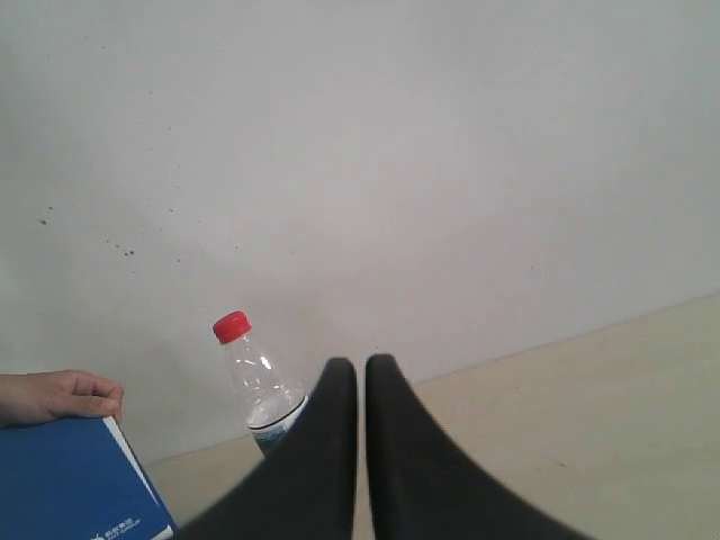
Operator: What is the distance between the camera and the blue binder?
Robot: About 45.3 cm.
